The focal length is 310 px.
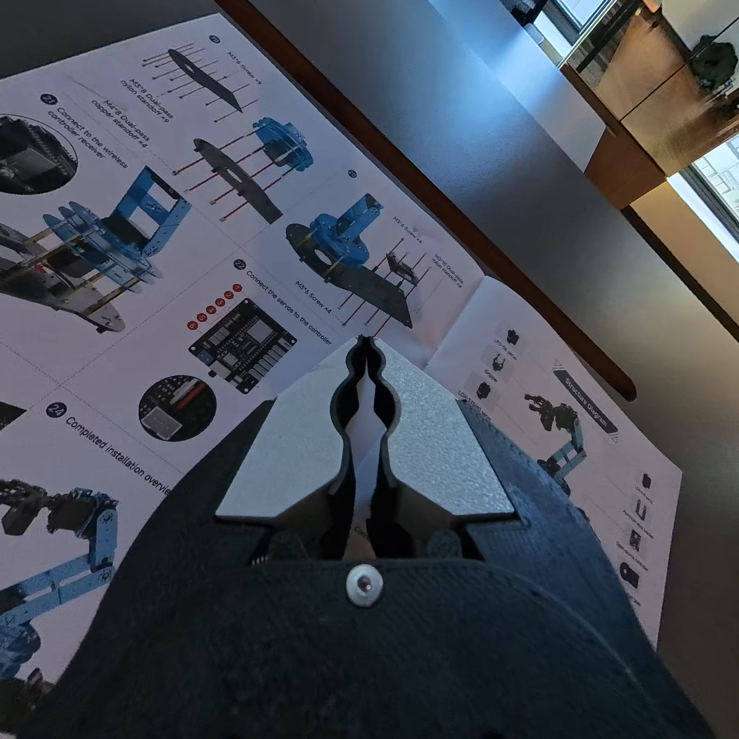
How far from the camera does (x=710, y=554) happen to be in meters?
0.219

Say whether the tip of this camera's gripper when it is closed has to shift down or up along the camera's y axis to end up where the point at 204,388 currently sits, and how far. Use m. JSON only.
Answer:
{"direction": "down", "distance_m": 0.020}

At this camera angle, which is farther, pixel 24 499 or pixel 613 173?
pixel 613 173

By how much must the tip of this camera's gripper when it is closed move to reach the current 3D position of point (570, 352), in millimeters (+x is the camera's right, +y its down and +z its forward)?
(140, 2, 61)

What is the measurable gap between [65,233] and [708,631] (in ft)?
1.329

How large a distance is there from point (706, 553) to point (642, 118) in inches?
104.36

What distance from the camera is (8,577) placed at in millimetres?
88

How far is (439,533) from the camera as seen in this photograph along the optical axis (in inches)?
2.37

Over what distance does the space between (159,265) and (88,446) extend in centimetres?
7.2

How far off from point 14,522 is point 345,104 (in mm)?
251

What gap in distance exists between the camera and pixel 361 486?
0.436 feet

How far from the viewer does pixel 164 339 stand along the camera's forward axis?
0.391 feet

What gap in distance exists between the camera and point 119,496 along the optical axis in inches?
4.00

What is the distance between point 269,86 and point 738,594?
1.473ft

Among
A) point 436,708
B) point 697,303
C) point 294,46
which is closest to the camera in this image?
point 436,708

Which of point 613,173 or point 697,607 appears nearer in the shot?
point 697,607

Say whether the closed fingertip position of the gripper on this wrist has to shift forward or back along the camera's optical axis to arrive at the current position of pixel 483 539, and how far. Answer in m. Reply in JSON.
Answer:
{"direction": "back", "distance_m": 0.093}

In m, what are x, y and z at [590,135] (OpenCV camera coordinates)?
(0.842, -0.892, 1.181)

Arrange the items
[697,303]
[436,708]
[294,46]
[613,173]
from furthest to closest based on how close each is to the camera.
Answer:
[613,173] → [697,303] → [294,46] → [436,708]

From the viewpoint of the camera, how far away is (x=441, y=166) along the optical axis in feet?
0.693

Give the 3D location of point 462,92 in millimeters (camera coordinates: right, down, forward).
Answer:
(73, -217, 242)

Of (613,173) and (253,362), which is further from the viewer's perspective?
(613,173)

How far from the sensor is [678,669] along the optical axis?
180 mm

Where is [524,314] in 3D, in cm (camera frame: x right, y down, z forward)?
(10.2, -3.6, 20.5)

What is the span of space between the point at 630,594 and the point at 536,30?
6.490 ft

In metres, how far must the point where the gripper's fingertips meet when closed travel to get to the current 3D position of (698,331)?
0.344

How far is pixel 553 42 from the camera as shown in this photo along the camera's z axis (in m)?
2.025
